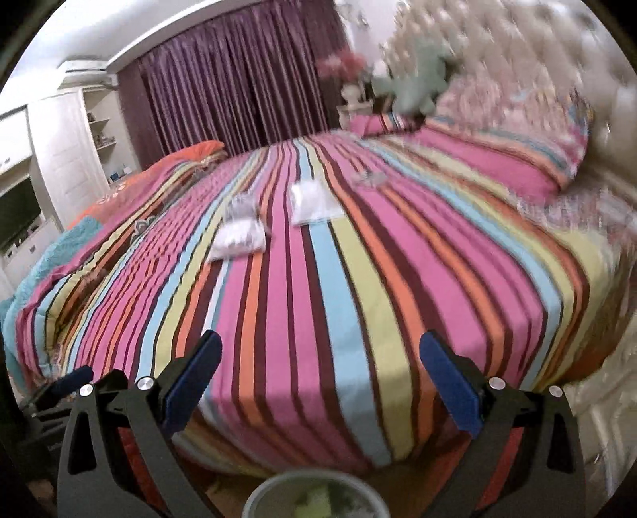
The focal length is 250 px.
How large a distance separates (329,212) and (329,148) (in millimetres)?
671

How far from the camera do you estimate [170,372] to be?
6.9 cm

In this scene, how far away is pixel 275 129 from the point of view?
254.7cm

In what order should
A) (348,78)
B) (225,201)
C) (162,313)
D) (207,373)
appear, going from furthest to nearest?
1. (348,78)
2. (225,201)
3. (162,313)
4. (207,373)

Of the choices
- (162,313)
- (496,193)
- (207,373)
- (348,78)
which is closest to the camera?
(207,373)

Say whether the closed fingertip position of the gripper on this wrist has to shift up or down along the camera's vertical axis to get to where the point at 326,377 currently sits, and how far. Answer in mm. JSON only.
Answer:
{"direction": "down", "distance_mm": 64}

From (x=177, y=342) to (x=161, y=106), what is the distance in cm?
331.0

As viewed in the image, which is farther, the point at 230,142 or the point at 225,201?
the point at 230,142

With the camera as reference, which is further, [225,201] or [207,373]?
[225,201]

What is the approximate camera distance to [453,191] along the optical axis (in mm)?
420

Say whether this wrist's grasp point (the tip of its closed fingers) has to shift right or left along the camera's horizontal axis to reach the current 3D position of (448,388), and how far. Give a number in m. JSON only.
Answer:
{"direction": "right", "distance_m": 0.048}

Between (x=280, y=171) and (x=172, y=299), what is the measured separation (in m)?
0.577

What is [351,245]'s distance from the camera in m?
0.342

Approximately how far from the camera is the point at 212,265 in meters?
0.381

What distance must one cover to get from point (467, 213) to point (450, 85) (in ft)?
2.276

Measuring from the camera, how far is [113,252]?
0.518 m

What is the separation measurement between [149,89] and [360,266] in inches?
138.06

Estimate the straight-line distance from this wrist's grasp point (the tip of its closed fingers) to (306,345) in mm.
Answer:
110

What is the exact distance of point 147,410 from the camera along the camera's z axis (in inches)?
1.86

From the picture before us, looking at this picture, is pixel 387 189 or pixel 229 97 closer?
pixel 387 189

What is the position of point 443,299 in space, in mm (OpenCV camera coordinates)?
(128, 38, 234)

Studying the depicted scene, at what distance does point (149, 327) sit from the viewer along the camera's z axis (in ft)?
0.946

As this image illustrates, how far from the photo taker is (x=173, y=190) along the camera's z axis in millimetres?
849

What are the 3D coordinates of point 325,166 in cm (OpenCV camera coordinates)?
(0.9, -29.1, 70.0)

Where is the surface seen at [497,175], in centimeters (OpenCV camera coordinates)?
(41.7, -20.9, 44.4)

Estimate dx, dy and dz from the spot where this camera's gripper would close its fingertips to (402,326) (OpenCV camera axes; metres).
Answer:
(0.076, 0.024, 0.092)

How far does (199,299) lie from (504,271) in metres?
0.407
